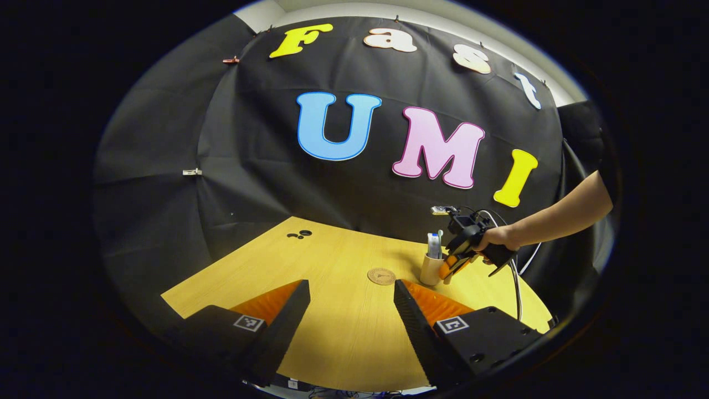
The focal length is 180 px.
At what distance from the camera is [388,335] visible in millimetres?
265

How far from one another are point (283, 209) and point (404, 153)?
59.4 centimetres

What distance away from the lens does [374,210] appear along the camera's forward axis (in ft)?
2.437

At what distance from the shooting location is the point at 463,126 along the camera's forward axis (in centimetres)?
55.6

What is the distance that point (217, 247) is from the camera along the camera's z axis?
623mm

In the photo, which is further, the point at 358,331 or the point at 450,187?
the point at 450,187

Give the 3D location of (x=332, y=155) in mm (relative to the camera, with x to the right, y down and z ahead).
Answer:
(-82, -204, 643)

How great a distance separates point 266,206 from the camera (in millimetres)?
738

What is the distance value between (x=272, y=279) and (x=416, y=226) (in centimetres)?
60.5

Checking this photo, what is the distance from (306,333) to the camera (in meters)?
0.244

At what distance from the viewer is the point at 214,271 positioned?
32.7cm

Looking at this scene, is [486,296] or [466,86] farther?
[466,86]

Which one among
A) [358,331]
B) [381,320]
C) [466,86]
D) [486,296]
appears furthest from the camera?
[466,86]

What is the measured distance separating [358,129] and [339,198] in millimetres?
322

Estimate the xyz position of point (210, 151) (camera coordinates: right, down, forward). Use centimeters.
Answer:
(-60.3, -24.7, 52.9)

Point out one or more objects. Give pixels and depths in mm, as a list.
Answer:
- round coaster (381, 276): 482 mm
- toothpaste (433, 245): 451 mm
- cup (431, 269): 432 mm

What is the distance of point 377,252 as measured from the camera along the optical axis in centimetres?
63.3

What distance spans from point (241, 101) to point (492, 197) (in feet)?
4.002
